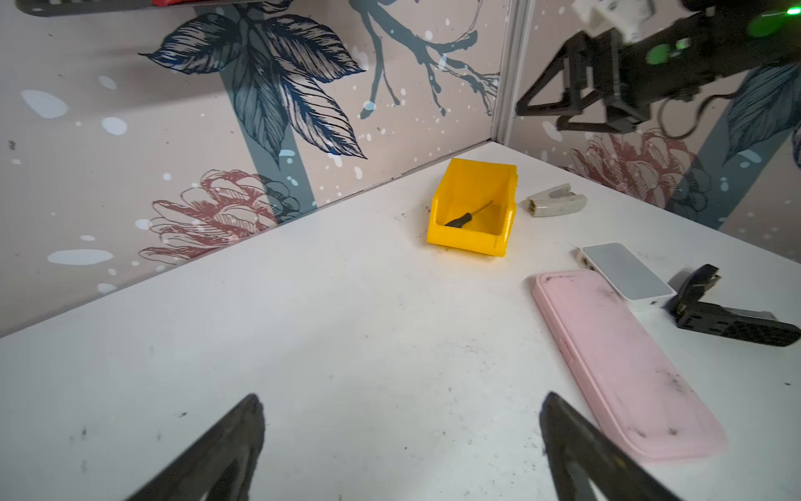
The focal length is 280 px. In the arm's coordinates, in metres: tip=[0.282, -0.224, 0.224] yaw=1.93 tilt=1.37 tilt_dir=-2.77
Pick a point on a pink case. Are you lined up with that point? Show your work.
Pink case: at (655, 418)
Where the gripper would land if it went straight down: below the picture
Gap right in the picture ≈ 0.222 m
Gap up in the picture ≈ 0.062 m
Picture right, in the arm's axes = (cos(yaw), sin(yaw)) = (cos(1.93), sin(1.93)) = (-0.352, 0.936)
Picture up, in the arm's axes = (-sin(yaw), cos(yaw)) = (-0.936, -0.352)
Move = gap right · picture right + gap up · picture up = 0.222 · (-0.352, 0.936) + 0.062 · (-0.936, -0.352) = (-0.136, 0.186) m
New position = tip + move = (0.282, -0.224) + (-0.136, 0.186) = (0.146, -0.038) m
Length of the move = √((-0.136)² + 0.186²) = 0.230 m
Lined up (within 0.02 m)? 0.230 ≥ 0.02, so no
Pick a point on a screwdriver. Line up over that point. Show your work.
Screwdriver: at (465, 218)
Where the gripper would land if it went straight down: below the picture
Gap right in the picture ≈ 0.118 m
Gap up in the picture ≈ 0.387 m
Picture right, in the arm's axes = (cos(yaw), sin(yaw)) = (cos(1.93), sin(1.93)) = (-0.352, 0.936)
Picture up, in the arm's axes = (-sin(yaw), cos(yaw)) = (-0.936, -0.352)
Move = gap right · picture right + gap up · picture up = 0.118 · (-0.352, 0.936) + 0.387 · (-0.936, -0.352) = (-0.404, -0.026) m
New position = tip + move = (0.282, -0.224) + (-0.404, -0.026) = (-0.122, -0.250) m
Length of the move = √((-0.404)² + (-0.026)²) = 0.405 m
Already lined up (within 0.02 m)? 0.405 ≥ 0.02, so no
